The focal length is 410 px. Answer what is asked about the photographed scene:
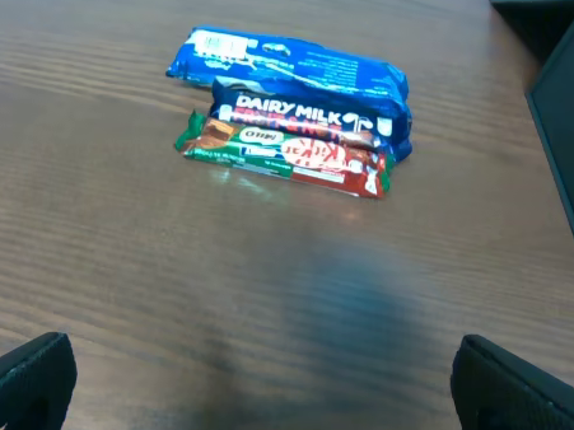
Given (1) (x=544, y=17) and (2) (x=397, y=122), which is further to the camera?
(1) (x=544, y=17)

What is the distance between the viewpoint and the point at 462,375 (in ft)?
0.310

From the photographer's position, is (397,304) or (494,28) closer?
(397,304)

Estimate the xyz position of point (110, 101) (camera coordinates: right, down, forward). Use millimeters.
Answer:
(-135, -87, 304)

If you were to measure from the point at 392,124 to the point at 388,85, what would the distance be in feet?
0.096

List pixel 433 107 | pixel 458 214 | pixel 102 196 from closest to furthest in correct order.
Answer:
1. pixel 102 196
2. pixel 458 214
3. pixel 433 107

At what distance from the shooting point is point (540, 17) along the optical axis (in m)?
0.409

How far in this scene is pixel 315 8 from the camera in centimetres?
41.6

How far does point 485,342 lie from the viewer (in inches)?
3.58

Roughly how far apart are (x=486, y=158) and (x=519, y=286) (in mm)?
104

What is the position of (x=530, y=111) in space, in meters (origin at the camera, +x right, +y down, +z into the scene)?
(0.197, -0.085, 0.347)

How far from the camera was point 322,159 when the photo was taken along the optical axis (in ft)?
0.872

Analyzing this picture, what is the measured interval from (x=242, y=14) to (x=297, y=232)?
0.841 feet

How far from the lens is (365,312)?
0.738 ft

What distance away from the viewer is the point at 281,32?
0.384 meters

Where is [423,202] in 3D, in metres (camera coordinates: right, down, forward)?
(0.088, -0.008, 0.276)

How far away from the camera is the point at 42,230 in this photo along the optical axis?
9.15 inches

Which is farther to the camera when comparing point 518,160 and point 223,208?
point 518,160

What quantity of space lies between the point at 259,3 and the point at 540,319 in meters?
0.366

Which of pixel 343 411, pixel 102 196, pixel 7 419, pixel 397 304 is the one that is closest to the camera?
pixel 7 419

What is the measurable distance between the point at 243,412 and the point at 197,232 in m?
0.103

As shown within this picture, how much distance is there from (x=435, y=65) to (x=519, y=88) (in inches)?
2.86

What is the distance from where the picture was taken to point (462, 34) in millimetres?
412
